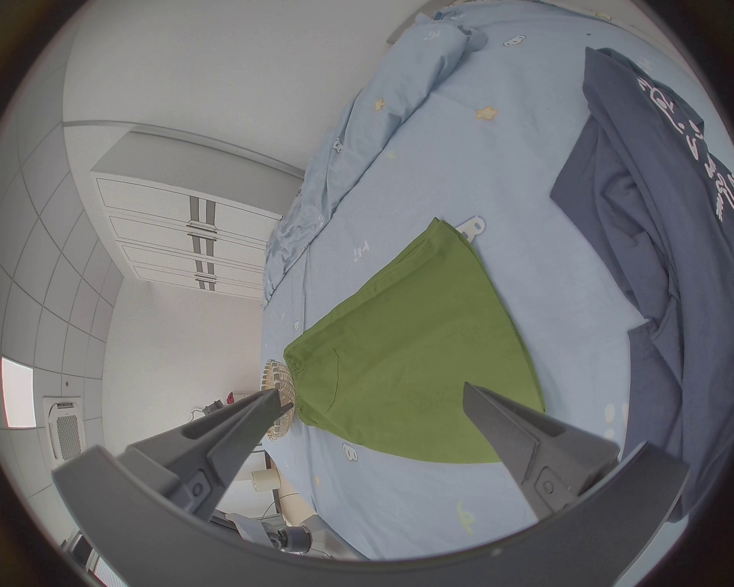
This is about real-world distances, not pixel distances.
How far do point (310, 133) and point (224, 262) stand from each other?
1.342m

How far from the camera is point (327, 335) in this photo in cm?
38.5

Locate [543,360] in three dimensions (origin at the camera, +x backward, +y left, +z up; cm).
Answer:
(-13.8, -16.0, -5.9)

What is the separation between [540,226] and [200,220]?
1739 millimetres

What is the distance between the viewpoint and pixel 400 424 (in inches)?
8.83

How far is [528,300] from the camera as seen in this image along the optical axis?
0.159 meters

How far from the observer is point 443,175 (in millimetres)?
263

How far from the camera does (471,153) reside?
224 millimetres

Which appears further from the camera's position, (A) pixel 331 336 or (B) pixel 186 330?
(B) pixel 186 330

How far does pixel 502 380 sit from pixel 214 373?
3.694 metres

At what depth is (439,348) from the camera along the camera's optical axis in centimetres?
21.6

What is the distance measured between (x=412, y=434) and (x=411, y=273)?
20.1cm

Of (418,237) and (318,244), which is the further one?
(318,244)

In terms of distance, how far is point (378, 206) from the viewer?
39.1 cm

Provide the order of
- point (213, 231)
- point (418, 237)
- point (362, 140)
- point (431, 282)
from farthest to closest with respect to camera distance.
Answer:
point (213, 231) > point (362, 140) > point (418, 237) > point (431, 282)

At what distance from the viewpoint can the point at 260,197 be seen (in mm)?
1184

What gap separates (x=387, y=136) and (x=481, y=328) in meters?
0.465

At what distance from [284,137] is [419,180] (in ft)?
4.784

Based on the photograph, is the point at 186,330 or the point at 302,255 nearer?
the point at 302,255

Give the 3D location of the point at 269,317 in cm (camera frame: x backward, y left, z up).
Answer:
(-114.0, 59.5, -13.4)

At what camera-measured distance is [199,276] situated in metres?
1.737

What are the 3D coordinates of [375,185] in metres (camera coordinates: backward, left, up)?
(-0.415, -0.020, 0.249)

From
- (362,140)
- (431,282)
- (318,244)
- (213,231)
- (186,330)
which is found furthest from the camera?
(186,330)
